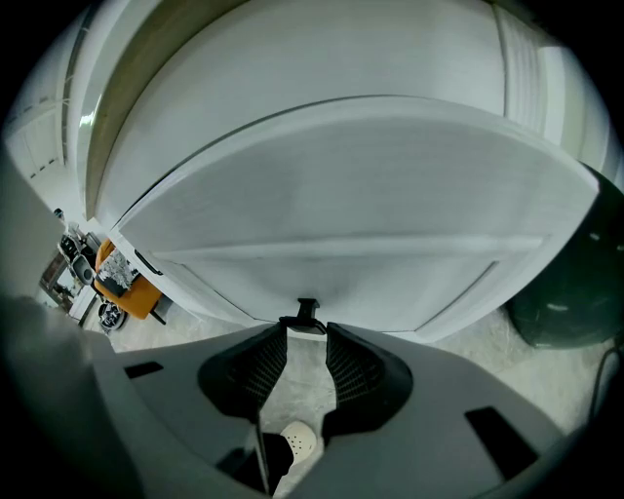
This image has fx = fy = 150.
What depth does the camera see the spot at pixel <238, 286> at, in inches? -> Around 4.8 in.
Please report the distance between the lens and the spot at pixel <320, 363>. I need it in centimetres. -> Around 47.8 cm.
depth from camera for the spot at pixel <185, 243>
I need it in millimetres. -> Around 103 mm.
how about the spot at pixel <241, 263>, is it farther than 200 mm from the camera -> Nope.
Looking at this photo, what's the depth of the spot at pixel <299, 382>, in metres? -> Around 0.438 m.
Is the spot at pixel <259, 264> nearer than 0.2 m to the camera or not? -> Yep.
